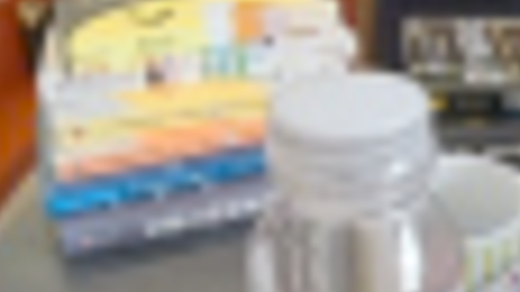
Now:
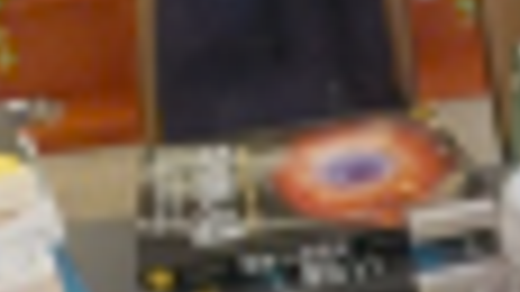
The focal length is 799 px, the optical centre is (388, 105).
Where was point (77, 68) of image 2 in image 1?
hidden
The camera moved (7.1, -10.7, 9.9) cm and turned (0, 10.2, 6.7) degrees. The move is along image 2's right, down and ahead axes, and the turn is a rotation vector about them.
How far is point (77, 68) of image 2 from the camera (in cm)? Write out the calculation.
Match in image 1: hidden, so can't triangulate
Estimated depth ~ 260.3 cm
